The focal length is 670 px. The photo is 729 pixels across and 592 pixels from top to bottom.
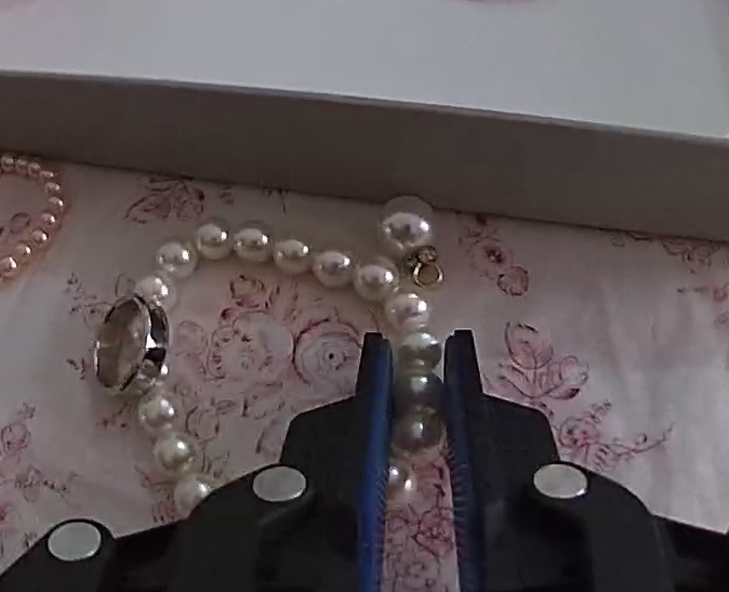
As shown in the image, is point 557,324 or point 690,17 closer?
point 557,324

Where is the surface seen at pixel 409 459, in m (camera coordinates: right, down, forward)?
(0.008, 0.031, 0.123)

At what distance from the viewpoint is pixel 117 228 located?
15.4 cm

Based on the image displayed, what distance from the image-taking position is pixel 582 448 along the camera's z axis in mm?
122

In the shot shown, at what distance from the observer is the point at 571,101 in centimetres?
16.7

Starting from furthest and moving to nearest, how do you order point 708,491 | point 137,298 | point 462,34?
point 462,34, point 137,298, point 708,491

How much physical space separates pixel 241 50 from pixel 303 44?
0.061ft

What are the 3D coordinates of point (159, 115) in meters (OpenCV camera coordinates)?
(-0.045, -0.038, 0.137)

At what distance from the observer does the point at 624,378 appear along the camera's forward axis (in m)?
0.13

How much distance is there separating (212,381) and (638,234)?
0.10 metres

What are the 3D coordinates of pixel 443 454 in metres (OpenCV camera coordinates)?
(0.015, 0.030, 0.124)

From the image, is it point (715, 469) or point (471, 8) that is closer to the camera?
point (715, 469)

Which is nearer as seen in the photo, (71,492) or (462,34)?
(71,492)

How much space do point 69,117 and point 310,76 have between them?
2.65 inches

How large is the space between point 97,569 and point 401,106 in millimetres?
94

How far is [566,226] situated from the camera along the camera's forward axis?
0.483 feet

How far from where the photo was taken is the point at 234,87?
12.6 centimetres

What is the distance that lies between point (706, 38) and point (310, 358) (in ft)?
0.51

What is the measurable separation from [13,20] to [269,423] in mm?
178

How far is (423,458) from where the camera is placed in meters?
0.12

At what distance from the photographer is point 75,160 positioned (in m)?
0.16

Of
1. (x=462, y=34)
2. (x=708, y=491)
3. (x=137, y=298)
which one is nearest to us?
(x=708, y=491)

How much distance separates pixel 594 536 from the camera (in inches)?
2.77
